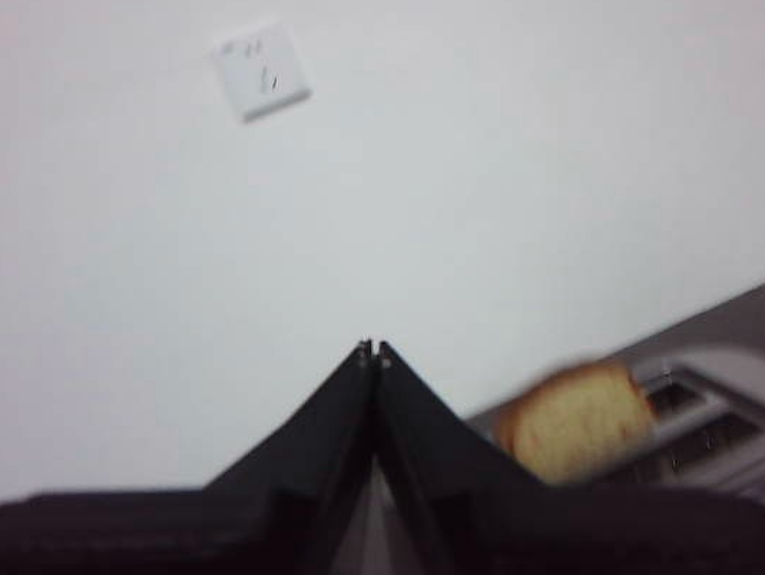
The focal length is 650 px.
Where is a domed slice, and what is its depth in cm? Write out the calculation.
Position in the image: (576, 422)
Edges: (547, 377), (600, 469)
Span in the image = √((600 - 547)² + (469 - 377)²) = 106 px
Actual span ≈ 6.6 cm
Distance = focal length × actual span / span in the image = 650 × 6.6 / 106 = 40.5 cm
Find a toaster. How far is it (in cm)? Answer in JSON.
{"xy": [742, 410], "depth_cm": 39.0}
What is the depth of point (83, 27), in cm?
70.9
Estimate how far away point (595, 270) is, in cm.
84.2
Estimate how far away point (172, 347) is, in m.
0.738
